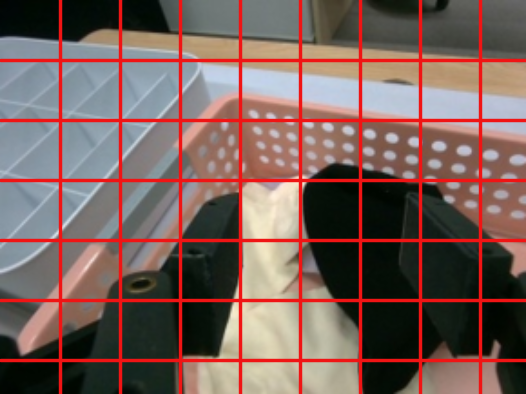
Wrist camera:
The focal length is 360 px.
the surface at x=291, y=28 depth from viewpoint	149.1 cm
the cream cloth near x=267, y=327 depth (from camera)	22.2 cm
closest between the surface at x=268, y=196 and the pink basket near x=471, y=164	the pink basket near x=471, y=164
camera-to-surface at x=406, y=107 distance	34.8 cm
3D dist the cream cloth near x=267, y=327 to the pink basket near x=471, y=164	16.5 cm
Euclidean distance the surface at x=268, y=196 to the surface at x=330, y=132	6.9 cm
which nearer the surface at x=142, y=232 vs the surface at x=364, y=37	the surface at x=142, y=232
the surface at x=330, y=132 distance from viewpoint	25.1 cm
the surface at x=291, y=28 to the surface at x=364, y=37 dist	33.6 cm
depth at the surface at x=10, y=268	21.4 cm
